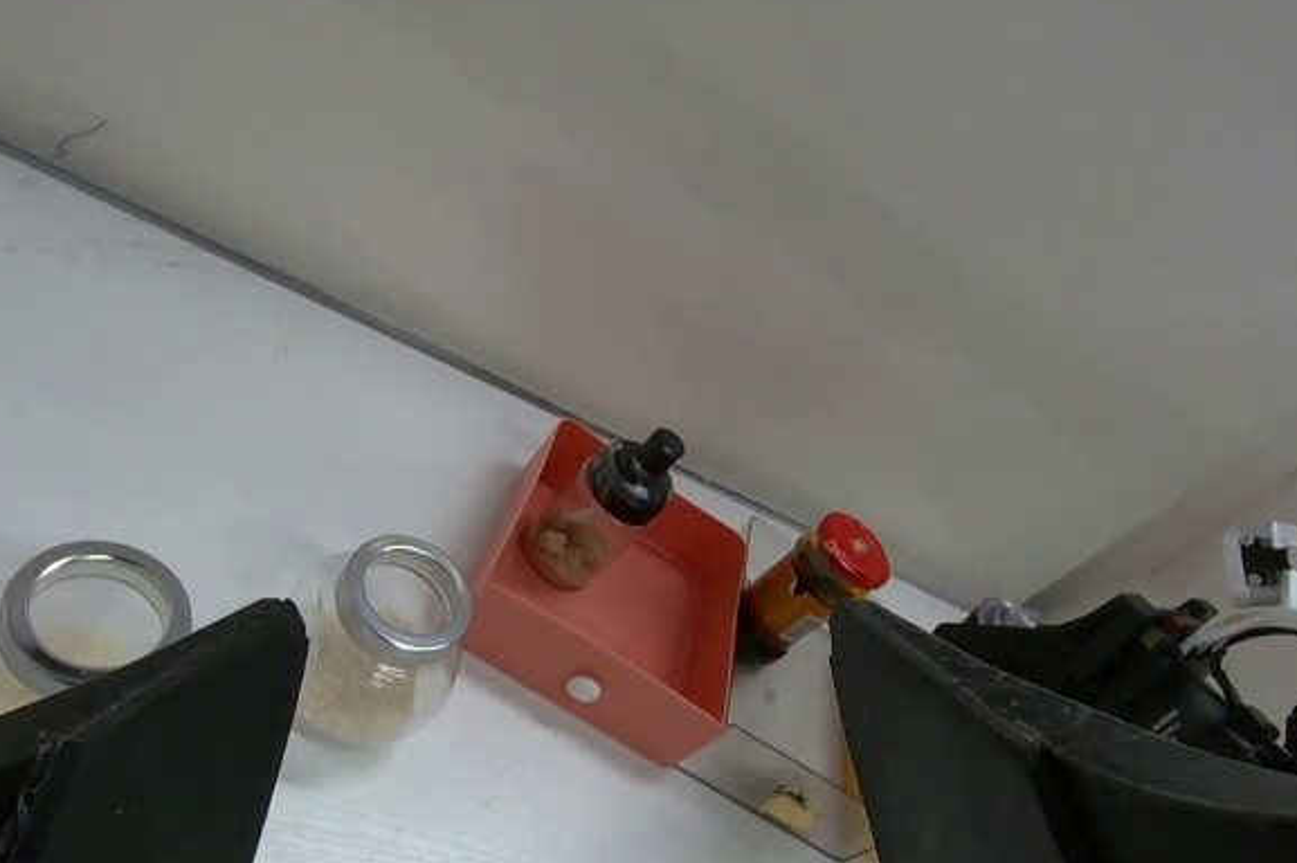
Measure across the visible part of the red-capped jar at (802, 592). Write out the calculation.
Real size: about 5.5 cm
Edge pixels: (781, 561), (823, 622)
Size in the image = sqrt((823 - 781)^2 + (622 - 561)^2) = 74 px
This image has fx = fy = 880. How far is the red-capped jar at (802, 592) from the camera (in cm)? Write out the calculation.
Distance = focal length * real size / size in the image = 880 * 5.5 / 74 = 65.4 cm
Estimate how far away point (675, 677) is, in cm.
65.2
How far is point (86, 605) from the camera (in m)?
0.362
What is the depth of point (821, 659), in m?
0.768
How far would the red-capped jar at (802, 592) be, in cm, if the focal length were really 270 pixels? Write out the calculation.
Distance = focal length * real size / size in the image = 270 * 5.5 / 74 = 20.1 cm
